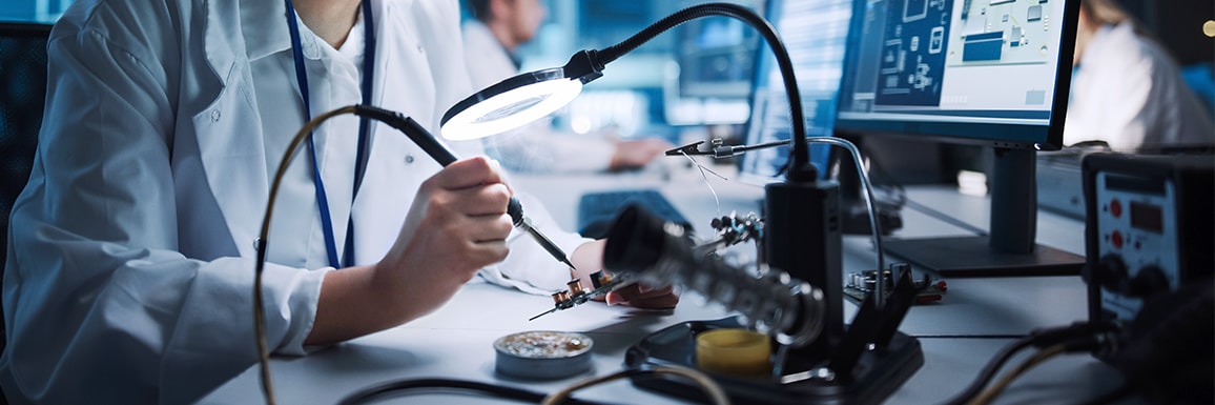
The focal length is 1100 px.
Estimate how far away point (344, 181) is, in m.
1.141
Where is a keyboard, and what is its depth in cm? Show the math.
Pixel: (615, 203)
Endpoints: (578, 213), (674, 205)
Size in the image = sqrt((674 - 578)^2 + (213 - 205)^2) = 96 px
Physical size ≈ 13.4 cm
Depth = focal length * physical size / size in the image = 1100 * 13.4 / 96 = 153.5 cm
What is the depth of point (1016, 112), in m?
1.044
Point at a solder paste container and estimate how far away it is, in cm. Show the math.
Pixel: (543, 355)
Endpoints: (497, 356), (590, 355)
Size in the image = sqrt((590 - 497)^2 + (356 - 355)^2) = 93 px
Physical size ≈ 6.8 cm
Depth = focal length * physical size / size in the image = 1100 * 6.8 / 93 = 80.4 cm
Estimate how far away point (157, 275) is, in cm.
88.5
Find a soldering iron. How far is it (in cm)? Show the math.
Pixel: (447, 160)
Endpoints: (357, 106), (571, 264)
Size in the image = sqrt((571 - 357)^2 + (264 - 106)^2) = 266 px
Physical size ≈ 20.3 cm
Depth = focal length * physical size / size in the image = 1100 * 20.3 / 266 = 83.9 cm
